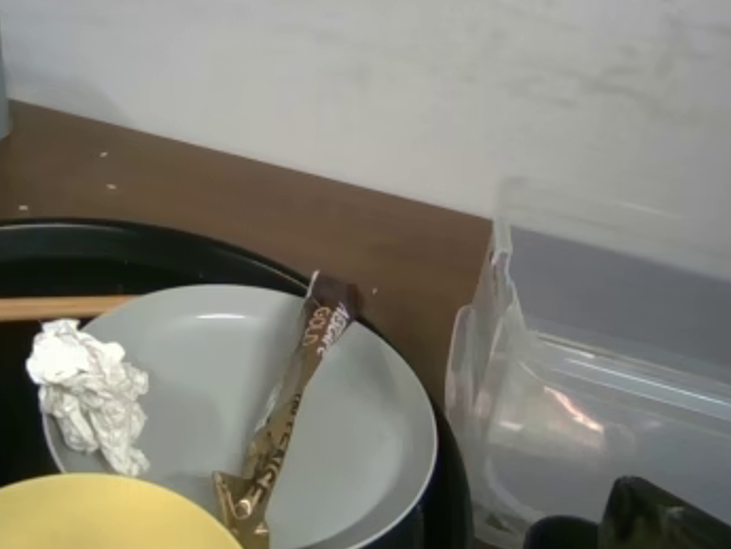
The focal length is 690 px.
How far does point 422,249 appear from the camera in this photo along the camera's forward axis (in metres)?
0.559

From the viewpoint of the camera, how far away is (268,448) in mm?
309

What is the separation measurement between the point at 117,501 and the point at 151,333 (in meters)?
0.148

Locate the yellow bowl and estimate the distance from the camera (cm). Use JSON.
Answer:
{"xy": [90, 499], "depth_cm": 23.3}

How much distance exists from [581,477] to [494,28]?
386mm

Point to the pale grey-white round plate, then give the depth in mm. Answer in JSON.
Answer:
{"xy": [202, 348], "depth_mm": 378}

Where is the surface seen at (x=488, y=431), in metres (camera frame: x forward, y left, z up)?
(0.321, -0.054, -0.070)

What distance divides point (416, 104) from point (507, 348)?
1.161ft

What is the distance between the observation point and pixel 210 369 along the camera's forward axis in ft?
1.201

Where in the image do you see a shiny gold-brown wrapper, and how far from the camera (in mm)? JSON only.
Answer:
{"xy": [289, 403], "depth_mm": 324}

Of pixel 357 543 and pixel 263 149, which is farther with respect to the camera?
pixel 263 149

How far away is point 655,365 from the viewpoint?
47.5 cm

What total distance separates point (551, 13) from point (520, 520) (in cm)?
39.8

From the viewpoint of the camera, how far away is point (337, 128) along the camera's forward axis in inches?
24.55

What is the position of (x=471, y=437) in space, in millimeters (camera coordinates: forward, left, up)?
(332, -48, -76)

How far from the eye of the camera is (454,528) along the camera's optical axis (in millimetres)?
302

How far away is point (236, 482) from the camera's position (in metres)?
0.302

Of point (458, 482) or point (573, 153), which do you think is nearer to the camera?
point (458, 482)

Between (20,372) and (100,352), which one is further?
(20,372)

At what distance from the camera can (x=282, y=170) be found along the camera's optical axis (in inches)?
24.97
